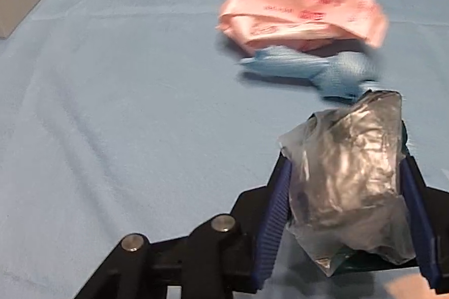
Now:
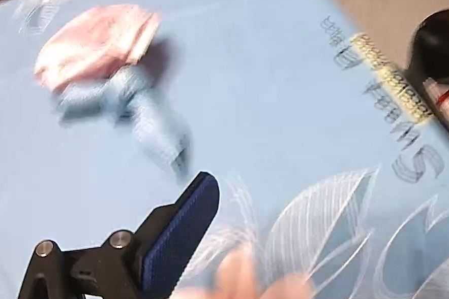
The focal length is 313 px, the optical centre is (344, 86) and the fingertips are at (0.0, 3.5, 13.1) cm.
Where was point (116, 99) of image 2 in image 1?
[348, 79]
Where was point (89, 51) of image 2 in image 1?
[296, 19]
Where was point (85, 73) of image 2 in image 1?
[292, 40]
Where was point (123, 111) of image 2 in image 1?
[347, 93]
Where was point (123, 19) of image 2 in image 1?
[357, 3]
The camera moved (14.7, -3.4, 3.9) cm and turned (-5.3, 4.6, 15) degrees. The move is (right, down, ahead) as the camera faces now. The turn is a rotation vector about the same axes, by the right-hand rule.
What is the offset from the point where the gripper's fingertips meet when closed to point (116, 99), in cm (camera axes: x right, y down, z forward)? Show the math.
Same point in image 1: (348, 79)
Lens distortion: too large to triangulate
Depth ~ 18.6 cm
Right of the camera ~ -16.9 cm
Down from the camera ~ 1.0 cm
From the fingertips = (right, down, depth) - fingertips = (-16.9, 1.0, 18.6) - (0.0, 3.5, 13.1) = (-16.9, -2.5, 5.5) cm
Between the fingers? no
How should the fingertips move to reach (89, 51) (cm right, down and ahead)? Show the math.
Same point in image 1: (296, 19)
Lens distortion: too large to triangulate
Depth ~ 20.0 cm
Right of the camera ~ -21.9 cm
Down from the camera ~ -3.0 cm
From the fingertips = (right, down, depth) - fingertips = (-21.9, -3.0, 20.0) - (0.0, 3.5, 13.1) = (-21.9, -6.5, 6.9) cm
Between the fingers? no
